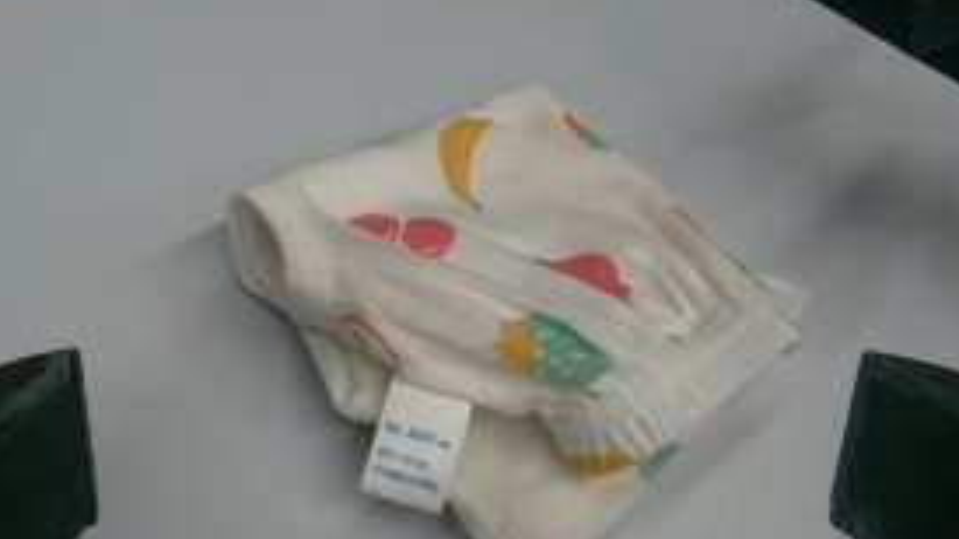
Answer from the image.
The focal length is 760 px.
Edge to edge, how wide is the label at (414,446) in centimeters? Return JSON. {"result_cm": 2.0}
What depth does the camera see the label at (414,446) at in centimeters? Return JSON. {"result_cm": 18.1}
